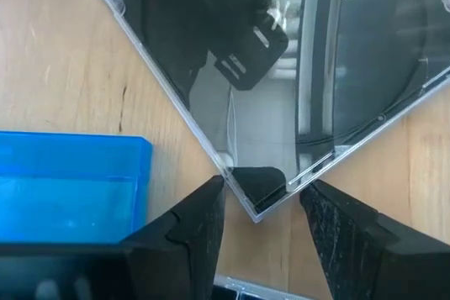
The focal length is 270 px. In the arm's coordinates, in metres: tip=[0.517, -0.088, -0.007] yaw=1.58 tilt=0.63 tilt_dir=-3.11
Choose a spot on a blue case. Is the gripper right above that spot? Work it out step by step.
Blue case: at (55, 186)
Spot straight below the gripper: (266, 196)
Gap right in the image ≈ -0.078 m
Gap up in the image ≈ 0.002 m
Image right, in the arm's axes = (cos(yaw), sin(yaw)) = (cos(1.58), sin(1.58)) = (-0.009, 1.000)
Image up, in the arm's axes = (-sin(yaw), cos(yaw)) = (-1.000, -0.009)
Move = gap right × image right + gap up × image up = -0.078 × (-0.009, 1.000) + 0.002 × (-1.000, -0.009) = (-0.001, -0.078) m
Goal = tip + move = (0.517, -0.088) + (-0.001, -0.078) = (0.516, -0.166) m
Distance to move = √((-0.001)² + (-0.078)²) = 0.078 m
Lined up (within 0.02 m)? 0.078 ≥ 0.02, so no
